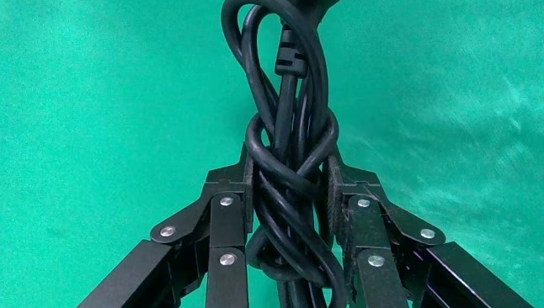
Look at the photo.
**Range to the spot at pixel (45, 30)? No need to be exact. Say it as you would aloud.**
Ten inches

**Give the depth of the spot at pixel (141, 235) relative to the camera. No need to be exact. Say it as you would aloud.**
Ten inches

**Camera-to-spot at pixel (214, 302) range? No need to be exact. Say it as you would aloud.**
Three inches

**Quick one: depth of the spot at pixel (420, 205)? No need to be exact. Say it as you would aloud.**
Nine inches

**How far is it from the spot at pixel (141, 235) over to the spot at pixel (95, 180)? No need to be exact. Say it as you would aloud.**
Two inches

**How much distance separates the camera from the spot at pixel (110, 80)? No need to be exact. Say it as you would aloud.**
Ten inches

